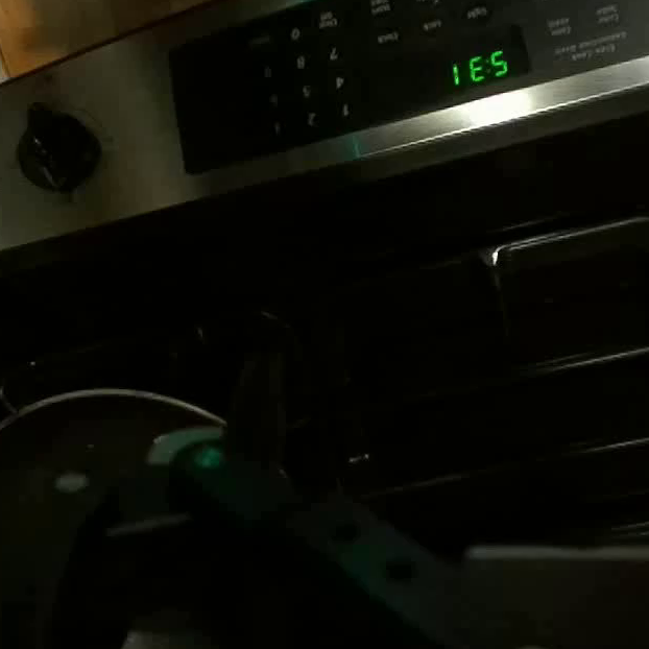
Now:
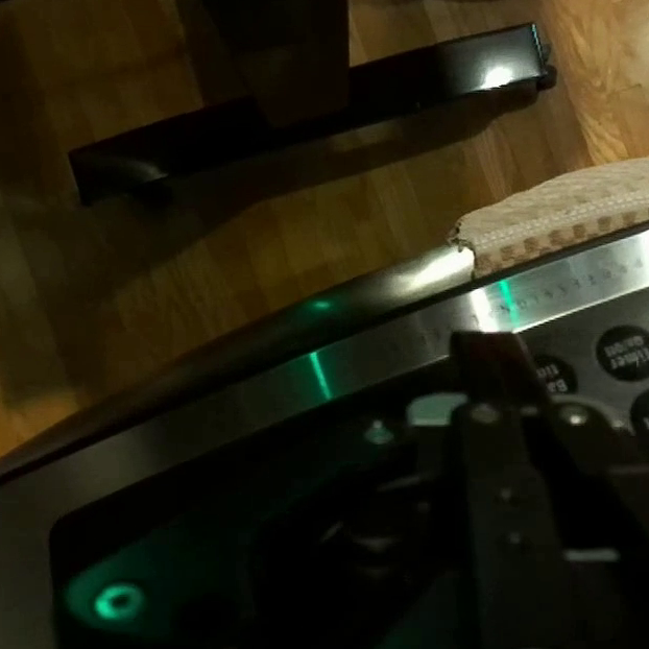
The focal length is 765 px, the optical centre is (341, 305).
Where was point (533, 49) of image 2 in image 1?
out of view
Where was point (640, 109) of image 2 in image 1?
out of view
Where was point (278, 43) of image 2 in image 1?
out of view
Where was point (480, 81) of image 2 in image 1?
out of view
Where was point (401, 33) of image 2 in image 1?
out of view
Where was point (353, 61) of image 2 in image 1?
out of view
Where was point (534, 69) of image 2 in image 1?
out of view
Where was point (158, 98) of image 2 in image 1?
out of view
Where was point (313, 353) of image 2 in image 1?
out of view
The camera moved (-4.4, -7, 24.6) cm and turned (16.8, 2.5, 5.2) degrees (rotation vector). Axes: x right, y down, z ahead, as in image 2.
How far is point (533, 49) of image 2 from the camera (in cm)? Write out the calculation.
In image 1: out of view, so can't triangulate
Estimated depth ≈ 96.9 cm
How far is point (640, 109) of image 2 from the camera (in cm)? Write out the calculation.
In image 1: out of view, so can't triangulate
Estimated depth ≈ 109.5 cm
